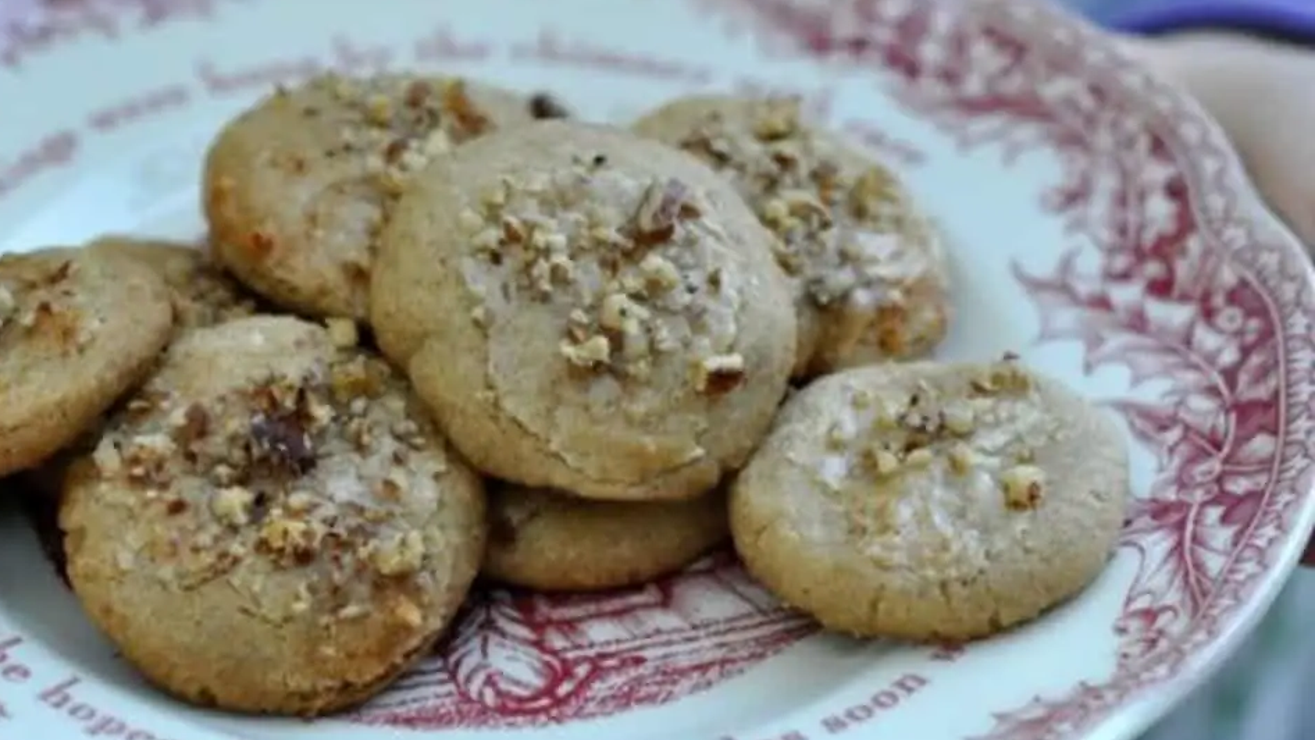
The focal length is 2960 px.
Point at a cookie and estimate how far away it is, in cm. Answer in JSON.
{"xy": [584, 313], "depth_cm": 41.3}
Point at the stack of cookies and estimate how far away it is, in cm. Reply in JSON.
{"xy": [484, 394], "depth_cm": 40.9}
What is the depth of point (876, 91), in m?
0.515
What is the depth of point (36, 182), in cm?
49.0
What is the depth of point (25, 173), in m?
0.492
